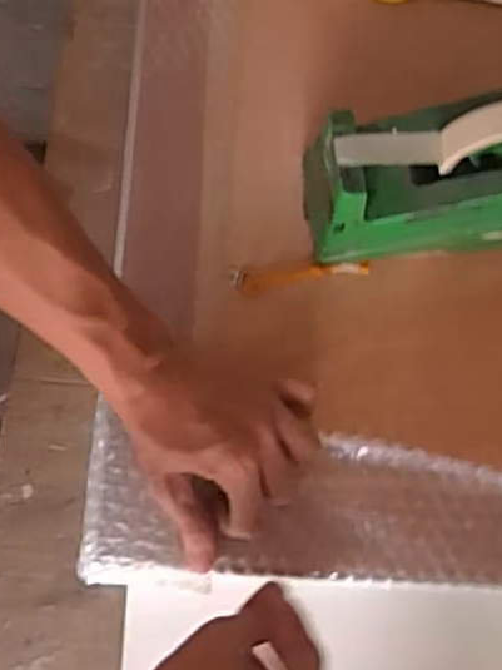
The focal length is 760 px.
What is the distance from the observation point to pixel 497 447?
0.49 meters

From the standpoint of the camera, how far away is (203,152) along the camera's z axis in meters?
0.54

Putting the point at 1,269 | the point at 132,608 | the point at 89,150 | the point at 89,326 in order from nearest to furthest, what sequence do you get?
the point at 1,269, the point at 89,326, the point at 132,608, the point at 89,150

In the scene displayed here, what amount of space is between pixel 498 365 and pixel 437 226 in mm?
104

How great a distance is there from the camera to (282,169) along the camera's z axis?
52.4cm

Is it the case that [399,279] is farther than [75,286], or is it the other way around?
[399,279]

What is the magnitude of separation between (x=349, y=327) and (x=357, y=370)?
27 mm

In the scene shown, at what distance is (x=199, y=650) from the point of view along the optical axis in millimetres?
401

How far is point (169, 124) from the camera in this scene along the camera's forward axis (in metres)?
0.55

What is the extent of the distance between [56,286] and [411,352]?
0.793 feet

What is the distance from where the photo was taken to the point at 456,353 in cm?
50.5

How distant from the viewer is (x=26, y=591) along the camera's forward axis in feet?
1.65

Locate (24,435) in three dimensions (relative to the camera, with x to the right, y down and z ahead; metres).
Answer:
(-0.151, 0.065, 0.515)

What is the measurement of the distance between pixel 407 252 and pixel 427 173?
2.63 inches

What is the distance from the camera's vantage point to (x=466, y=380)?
50.3 centimetres

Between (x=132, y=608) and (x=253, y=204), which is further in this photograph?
(x=253, y=204)

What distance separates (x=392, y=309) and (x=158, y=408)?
0.566 feet

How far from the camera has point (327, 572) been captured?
47.7cm

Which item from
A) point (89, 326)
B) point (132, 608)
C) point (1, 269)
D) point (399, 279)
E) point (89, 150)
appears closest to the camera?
point (1, 269)

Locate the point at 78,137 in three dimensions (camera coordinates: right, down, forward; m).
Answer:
(-0.136, -0.156, 0.576)

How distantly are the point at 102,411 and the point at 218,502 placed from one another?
9.3cm

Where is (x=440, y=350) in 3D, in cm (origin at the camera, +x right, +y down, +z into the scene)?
(12.0, 0.7, 50.6)

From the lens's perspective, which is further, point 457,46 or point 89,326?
point 457,46
